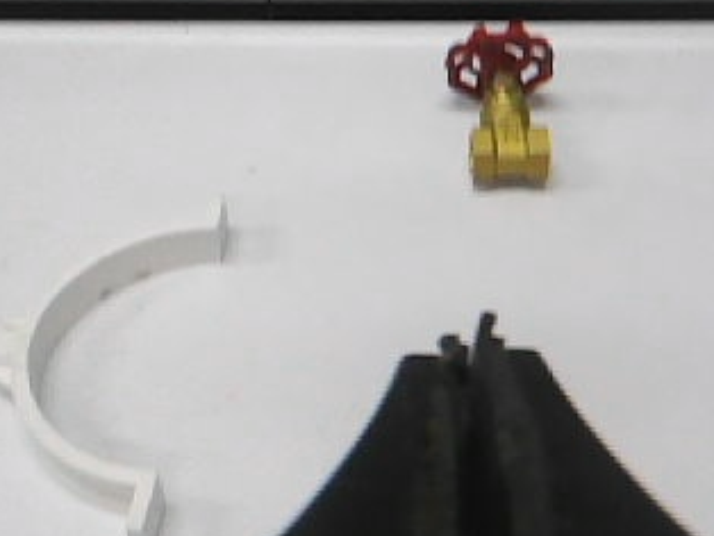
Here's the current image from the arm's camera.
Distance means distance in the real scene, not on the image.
Input: How far is the spot at pixel (599, 126) away from the spot at pixel (624, 378)?
Output: 15.1 cm
Input: Depth ordering question: the spot at pixel (578, 378) in front of the spot at pixel (599, 126) relative to the camera? (Y/N)
Output: Y
Input: What's the as-the-crow-flies distance from the spot at pixel (578, 378) to the spot at pixel (192, 241)?
Output: 16.3 cm
Input: Is the spot at pixel (62, 419) less than 20 cm out from the lens? (Y/N)
Output: N
Input: Is the spot at pixel (48, 237) more distant from the camera than 30 cm? (Y/N)
Output: Y
Input: The spot at pixel (535, 201) and the spot at pixel (624, 378): which is further from the camera?
Output: the spot at pixel (535, 201)
